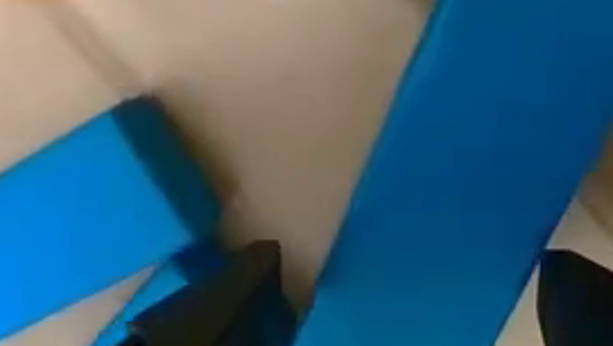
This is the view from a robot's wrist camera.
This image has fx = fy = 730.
Which has the lower depth value, the spot at <59, 23> or the spot at <562, 186>? -> The spot at <562, 186>
What's nearer the camera in this picture, the spot at <75, 319> or the spot at <347, 71>? -> The spot at <347, 71>
Give the depth of the spot at <460, 32> relative to the camera. (in cm) -> 9.3 centimetres
Using depth, how far is the spot at <335, 195> from the long blue block at pixel <498, 127>, in cm? -> 3.3 centimetres
Camera distance of the long blue block at pixel <498, 127>, in cm? -> 9.6 centimetres
Which one is deeper in the image, the spot at <335, 195> or the spot at <548, 46>? -> The spot at <335, 195>
